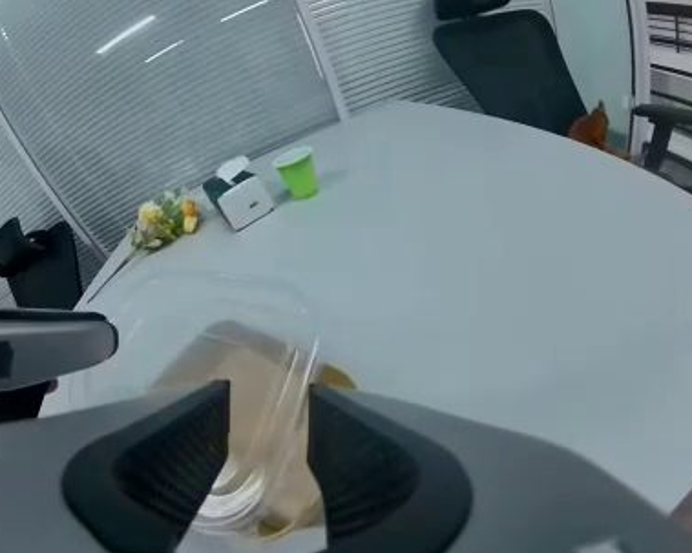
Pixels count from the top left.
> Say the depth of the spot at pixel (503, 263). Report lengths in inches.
Somewhere near 10.3in.
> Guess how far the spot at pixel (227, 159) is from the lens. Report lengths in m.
About 0.800m from the camera.
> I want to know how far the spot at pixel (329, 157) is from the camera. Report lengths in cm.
It's roughly 59.3cm from the lens.
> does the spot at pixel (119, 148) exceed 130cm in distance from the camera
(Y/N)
N.
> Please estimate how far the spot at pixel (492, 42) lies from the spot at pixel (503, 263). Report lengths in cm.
My estimate is 81.3cm.
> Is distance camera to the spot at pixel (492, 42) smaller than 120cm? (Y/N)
Y.
